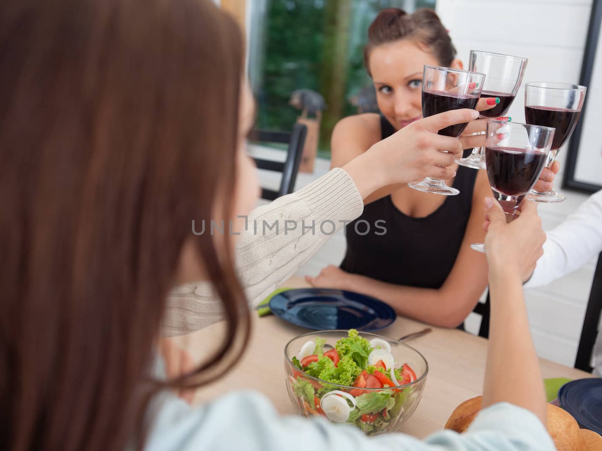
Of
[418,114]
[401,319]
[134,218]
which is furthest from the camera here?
[418,114]

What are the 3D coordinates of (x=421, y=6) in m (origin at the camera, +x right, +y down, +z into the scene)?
(0.58, -1.06, 2.81)

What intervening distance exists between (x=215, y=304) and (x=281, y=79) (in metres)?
2.46

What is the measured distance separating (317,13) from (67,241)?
2898mm

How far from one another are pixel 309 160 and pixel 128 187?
270cm

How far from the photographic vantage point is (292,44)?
3277mm

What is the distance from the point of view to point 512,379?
0.71m

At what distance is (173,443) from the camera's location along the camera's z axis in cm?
51

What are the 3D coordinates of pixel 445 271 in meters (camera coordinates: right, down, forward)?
(0.47, 0.15, 1.88)

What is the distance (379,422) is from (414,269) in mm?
1010

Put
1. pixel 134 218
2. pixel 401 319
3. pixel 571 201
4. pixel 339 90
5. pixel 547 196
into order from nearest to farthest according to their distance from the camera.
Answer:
pixel 134 218
pixel 547 196
pixel 401 319
pixel 571 201
pixel 339 90

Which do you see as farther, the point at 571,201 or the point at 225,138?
the point at 571,201

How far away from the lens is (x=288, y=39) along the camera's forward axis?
129 inches

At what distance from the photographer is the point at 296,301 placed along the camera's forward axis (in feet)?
4.95

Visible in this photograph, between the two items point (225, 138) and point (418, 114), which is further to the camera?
point (418, 114)

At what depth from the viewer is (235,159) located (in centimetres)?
57

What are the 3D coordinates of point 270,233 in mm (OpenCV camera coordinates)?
(-61, 16, 1138)

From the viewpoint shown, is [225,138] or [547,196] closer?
[225,138]

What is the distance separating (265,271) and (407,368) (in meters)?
0.33

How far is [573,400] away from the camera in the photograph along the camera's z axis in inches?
41.1

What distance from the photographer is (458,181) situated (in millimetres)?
1831

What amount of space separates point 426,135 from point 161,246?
0.69 metres

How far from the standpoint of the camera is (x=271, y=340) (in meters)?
1.33
